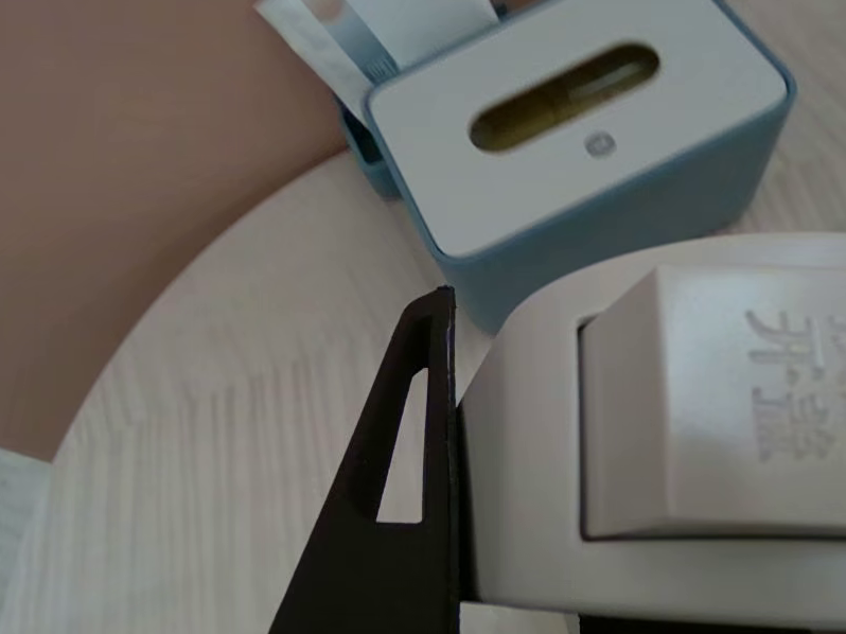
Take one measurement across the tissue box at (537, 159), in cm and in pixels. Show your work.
Real size ≈ 17.5 cm
Edges: (414, 219), (765, 50)
Apparent size = √((765 - 414)² + (219 - 50)²) = 390 px
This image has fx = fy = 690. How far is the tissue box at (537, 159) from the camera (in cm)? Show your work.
Distance = focal length × real size / apparent size = 690 × 17.5 / 390 = 31.0 cm
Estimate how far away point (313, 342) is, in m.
0.404
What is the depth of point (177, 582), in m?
0.361
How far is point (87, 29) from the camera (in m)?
0.334
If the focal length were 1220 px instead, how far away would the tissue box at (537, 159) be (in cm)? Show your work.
Distance = focal length × real size / apparent size = 1220 × 17.5 / 390 = 54.7 cm
